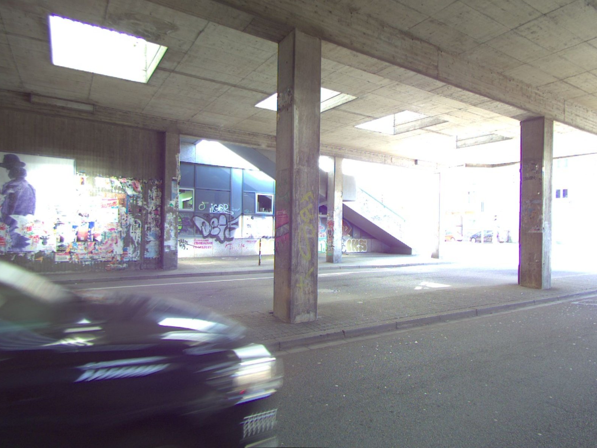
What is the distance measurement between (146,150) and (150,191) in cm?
129

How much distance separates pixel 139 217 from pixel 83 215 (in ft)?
5.27

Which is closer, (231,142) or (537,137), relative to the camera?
(537,137)

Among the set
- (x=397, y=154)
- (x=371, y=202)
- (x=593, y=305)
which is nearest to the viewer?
(x=593, y=305)

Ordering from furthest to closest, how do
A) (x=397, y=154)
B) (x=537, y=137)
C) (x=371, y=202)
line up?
1. (x=371, y=202)
2. (x=397, y=154)
3. (x=537, y=137)

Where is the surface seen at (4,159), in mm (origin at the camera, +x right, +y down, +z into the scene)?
(-8134, -1715, 9991)

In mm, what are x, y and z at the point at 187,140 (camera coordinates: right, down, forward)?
(-4896, -3528, 16121)

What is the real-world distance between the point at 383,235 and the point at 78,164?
15.7 m

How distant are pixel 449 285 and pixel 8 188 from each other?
11933 millimetres

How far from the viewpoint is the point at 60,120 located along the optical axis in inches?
423

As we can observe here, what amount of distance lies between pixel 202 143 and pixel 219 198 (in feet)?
8.19

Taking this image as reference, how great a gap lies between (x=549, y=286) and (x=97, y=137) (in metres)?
13.0

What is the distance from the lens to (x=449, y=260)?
61.0 ft

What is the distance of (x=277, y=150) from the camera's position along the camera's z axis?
5449 mm

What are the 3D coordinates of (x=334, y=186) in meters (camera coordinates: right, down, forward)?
(1.55, -1.58, 16.02)

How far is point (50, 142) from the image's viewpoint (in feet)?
34.7

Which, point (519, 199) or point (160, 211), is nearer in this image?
point (519, 199)

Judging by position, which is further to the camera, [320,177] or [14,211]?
[320,177]

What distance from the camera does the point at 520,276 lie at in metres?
9.33

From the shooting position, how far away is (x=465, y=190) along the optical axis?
5385cm

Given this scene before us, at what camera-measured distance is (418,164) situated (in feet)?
62.3

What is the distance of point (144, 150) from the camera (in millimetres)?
11958

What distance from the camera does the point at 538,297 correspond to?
25.8 feet
